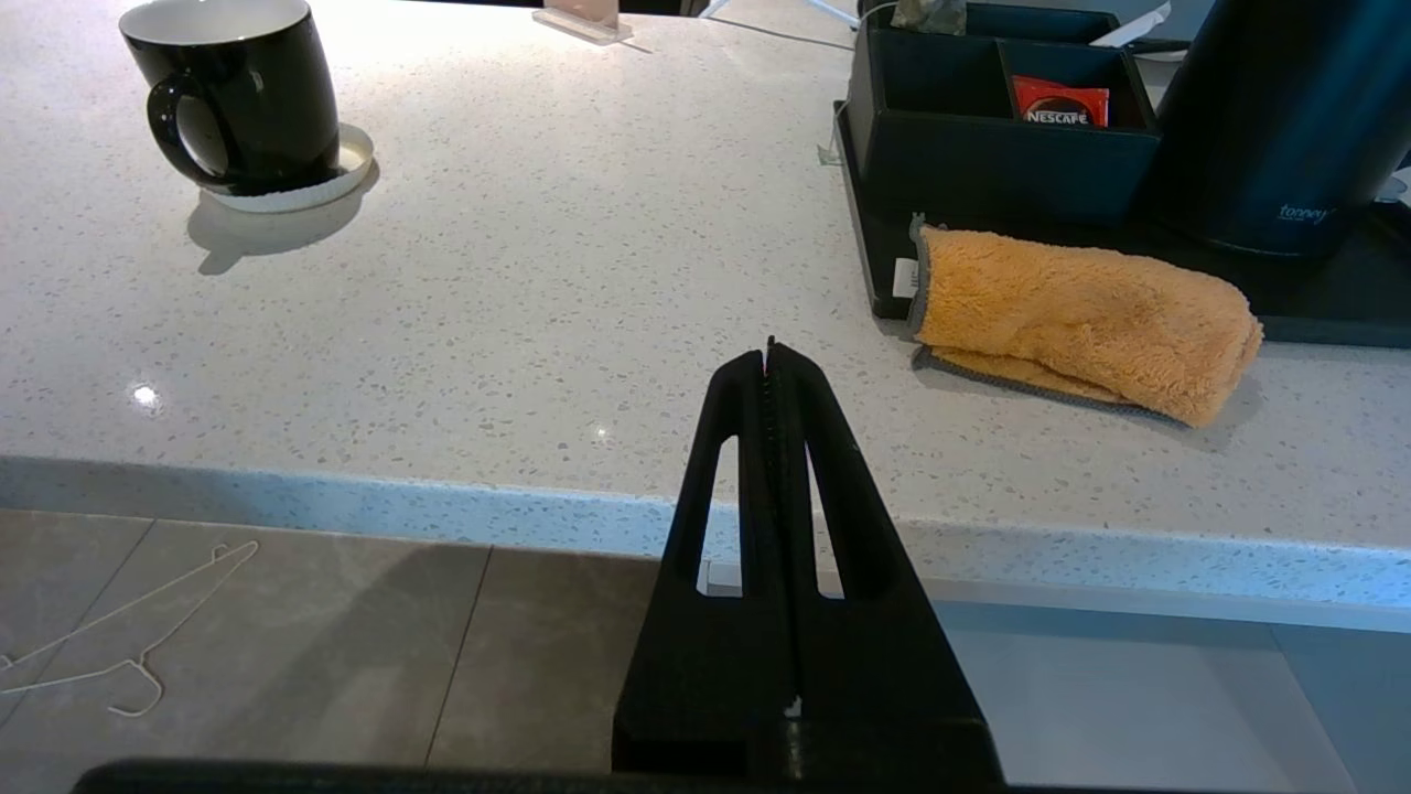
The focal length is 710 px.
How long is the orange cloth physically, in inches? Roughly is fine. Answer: Approx. 6 inches.
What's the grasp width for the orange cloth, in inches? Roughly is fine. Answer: Approx. 3 inches.
